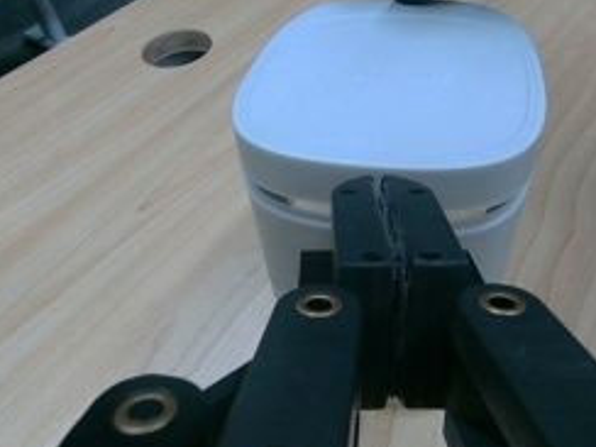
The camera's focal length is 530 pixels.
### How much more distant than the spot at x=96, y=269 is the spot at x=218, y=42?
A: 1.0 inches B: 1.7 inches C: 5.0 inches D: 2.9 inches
C: 5.0 inches

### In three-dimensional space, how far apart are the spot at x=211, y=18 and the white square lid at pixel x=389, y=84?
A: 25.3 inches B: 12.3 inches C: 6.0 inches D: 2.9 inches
B: 12.3 inches

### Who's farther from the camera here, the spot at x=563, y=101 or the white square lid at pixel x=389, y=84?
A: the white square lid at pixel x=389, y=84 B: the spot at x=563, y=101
B: the spot at x=563, y=101

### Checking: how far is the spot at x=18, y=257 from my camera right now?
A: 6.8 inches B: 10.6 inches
B: 10.6 inches

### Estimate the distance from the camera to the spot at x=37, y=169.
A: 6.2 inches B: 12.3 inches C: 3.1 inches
B: 12.3 inches

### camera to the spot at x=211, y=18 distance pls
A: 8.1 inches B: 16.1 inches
B: 16.1 inches

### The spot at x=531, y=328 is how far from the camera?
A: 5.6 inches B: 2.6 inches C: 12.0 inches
B: 2.6 inches

